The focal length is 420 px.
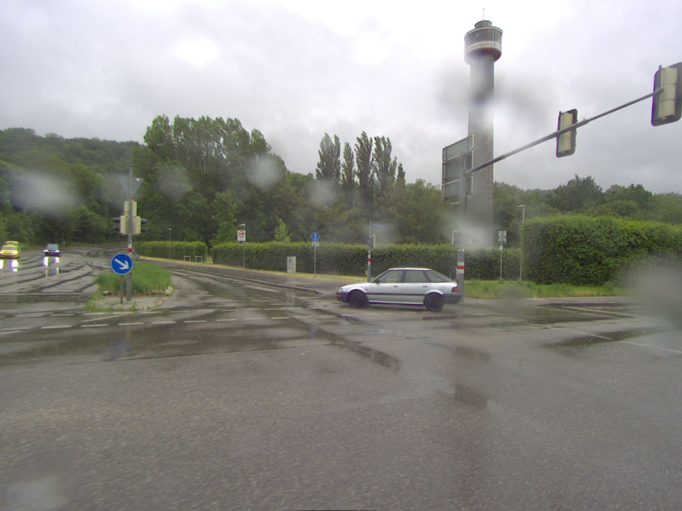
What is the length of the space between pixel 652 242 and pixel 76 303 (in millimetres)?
29171

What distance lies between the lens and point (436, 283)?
13.5 metres

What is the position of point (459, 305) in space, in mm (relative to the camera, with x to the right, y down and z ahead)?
(4134, 1673, 14740)

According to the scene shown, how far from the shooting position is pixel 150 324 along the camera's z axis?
489 inches

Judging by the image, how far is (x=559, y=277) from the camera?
25.0m

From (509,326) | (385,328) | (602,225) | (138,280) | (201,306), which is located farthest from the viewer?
(602,225)

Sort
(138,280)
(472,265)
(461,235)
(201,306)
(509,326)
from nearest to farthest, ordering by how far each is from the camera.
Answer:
(509,326) < (201,306) < (138,280) < (461,235) < (472,265)

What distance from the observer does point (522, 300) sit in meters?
16.9

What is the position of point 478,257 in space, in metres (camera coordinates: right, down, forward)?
(10.90, 0.16, 33.52)

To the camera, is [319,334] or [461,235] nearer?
[461,235]

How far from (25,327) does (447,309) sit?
36.0ft

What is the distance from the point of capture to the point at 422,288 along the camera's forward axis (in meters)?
13.6

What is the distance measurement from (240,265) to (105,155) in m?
32.2

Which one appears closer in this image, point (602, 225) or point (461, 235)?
point (461, 235)

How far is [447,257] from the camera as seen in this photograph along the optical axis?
32.2m

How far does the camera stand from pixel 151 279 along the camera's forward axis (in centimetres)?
1692

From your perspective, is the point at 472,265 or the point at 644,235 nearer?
the point at 644,235

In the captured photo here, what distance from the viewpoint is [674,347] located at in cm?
760

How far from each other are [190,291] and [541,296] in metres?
15.6

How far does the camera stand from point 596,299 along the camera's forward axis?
17.3 m

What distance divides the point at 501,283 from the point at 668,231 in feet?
41.0

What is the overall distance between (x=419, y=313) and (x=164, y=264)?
8.11 metres

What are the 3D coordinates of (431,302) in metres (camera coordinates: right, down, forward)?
(2.91, 1.48, 13.65)
